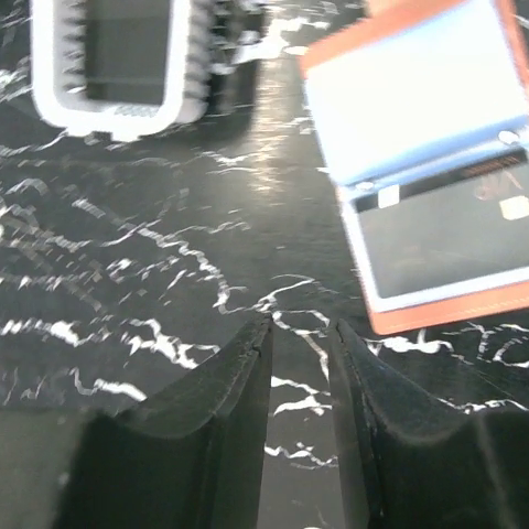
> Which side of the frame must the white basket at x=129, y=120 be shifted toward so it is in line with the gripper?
right
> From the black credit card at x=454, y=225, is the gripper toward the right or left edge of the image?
left
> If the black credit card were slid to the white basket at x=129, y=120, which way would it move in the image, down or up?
up
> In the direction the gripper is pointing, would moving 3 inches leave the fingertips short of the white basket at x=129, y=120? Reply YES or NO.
YES
